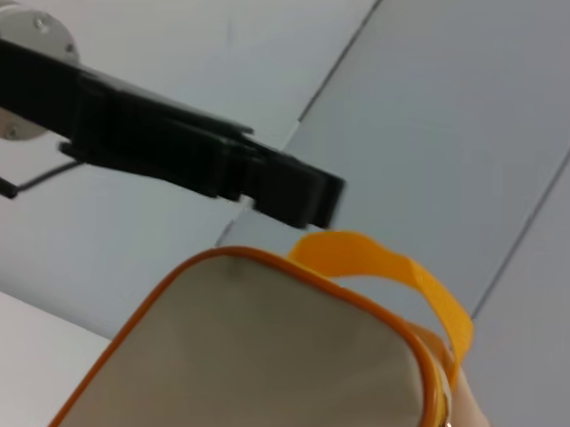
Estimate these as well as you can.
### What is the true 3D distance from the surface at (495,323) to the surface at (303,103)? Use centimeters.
About 45.0 cm, straight-line.

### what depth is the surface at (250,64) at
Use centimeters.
81.7 cm from the camera.

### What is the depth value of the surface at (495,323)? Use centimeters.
Looks like 54.5 cm.

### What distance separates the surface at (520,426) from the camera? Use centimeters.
49.0 cm, roughly.

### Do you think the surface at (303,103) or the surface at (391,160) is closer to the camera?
Closer: the surface at (391,160)

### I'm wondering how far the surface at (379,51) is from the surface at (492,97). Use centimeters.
About 22.0 cm, straight-line.

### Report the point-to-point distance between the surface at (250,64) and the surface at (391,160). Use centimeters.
It comes to 24.2 cm.

